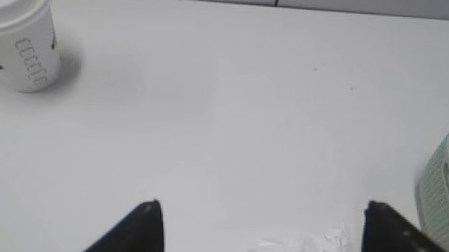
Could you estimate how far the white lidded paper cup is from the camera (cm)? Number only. 36.4
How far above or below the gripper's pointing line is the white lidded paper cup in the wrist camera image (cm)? 1.9 up
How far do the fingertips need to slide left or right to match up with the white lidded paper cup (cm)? 20.2 left
